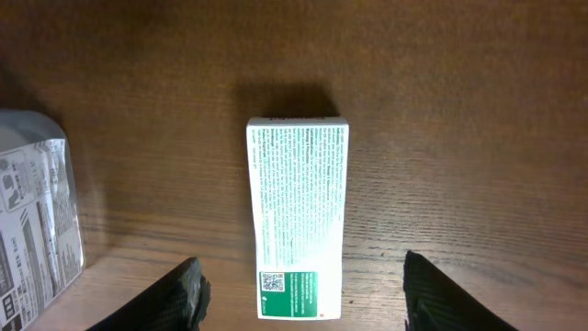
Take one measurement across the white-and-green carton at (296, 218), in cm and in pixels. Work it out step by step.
True size: about 4.8 cm
Endpoints: (254, 218), (343, 218)
Size in the image = 343 - 254 = 89 px
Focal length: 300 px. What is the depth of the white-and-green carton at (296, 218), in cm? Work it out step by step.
Depth = focal length * true size / size in the image = 300 * 4.8 / 89 = 16.2 cm
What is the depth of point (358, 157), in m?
0.179
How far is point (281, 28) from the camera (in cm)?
15.9
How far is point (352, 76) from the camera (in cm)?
16.6
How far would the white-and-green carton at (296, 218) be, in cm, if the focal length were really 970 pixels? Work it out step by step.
Depth = focal length * true size / size in the image = 970 * 4.8 / 89 = 52.3 cm
